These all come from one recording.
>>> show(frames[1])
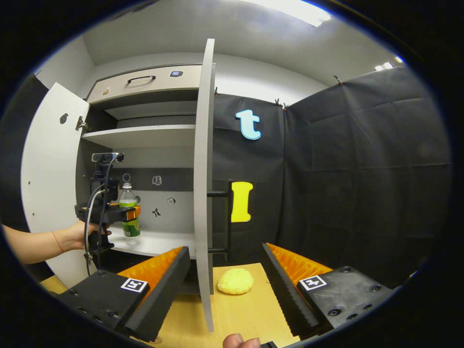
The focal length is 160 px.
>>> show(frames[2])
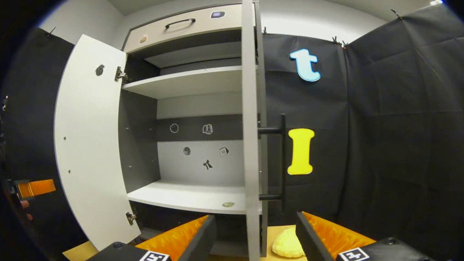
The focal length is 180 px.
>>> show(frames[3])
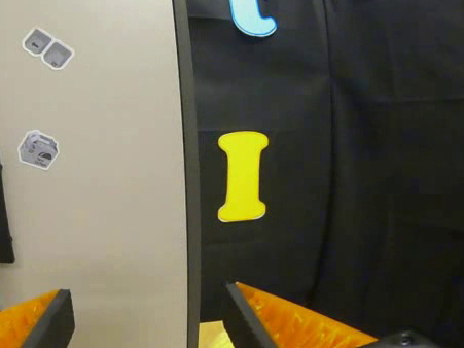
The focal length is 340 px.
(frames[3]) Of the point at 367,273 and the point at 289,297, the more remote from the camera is the point at 289,297.
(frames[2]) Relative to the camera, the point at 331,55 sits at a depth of 102.5 centimetres.
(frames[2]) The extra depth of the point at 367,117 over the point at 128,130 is 21.0 centimetres.
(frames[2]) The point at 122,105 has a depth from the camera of 55.4 centimetres.
